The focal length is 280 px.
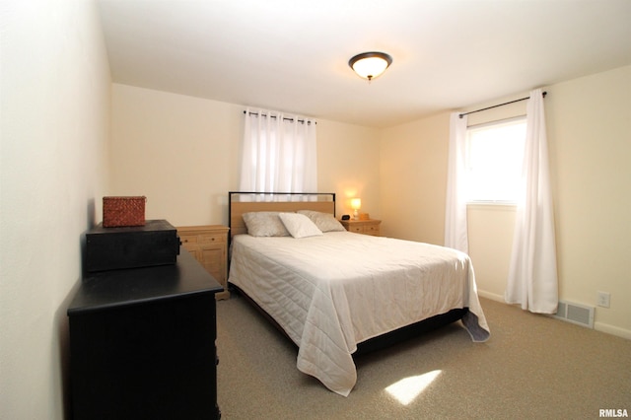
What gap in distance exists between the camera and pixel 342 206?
15.2 feet

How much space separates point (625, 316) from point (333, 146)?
12.2ft

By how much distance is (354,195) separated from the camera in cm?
475

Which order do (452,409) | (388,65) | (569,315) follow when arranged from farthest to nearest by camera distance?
1. (569,315)
2. (388,65)
3. (452,409)

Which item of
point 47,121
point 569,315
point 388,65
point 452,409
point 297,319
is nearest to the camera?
point 47,121

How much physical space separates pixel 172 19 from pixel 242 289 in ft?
7.91

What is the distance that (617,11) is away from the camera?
1.78 metres

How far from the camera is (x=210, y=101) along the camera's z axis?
3514mm

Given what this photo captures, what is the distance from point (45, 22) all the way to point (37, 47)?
4.9 inches

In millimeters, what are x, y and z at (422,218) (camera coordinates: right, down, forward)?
(1603, 126, 4250)

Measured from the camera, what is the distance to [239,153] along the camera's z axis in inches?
147

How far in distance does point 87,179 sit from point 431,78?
2.91m

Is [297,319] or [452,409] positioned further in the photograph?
[297,319]

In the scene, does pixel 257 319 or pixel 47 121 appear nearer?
pixel 47 121

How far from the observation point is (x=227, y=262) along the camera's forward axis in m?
3.31

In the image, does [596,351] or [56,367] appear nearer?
[56,367]

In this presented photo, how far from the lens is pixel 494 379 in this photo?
1846mm

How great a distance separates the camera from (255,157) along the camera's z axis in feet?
12.3

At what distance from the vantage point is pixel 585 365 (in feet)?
6.64

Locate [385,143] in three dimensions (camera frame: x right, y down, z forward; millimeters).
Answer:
(1215, -1147, 4891)

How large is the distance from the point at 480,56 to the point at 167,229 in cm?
269

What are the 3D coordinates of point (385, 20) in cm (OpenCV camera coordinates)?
(46, -125, 187)

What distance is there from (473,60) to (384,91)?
94cm
